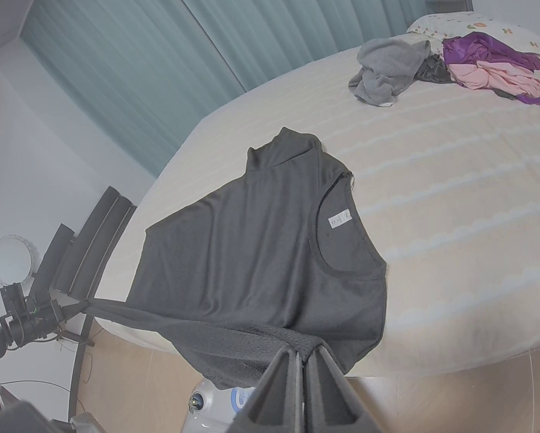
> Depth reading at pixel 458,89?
Roughly 12.2 inches.
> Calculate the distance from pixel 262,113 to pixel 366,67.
Roughly 17.1 inches.
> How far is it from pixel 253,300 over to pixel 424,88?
Roughly 23.6 inches.
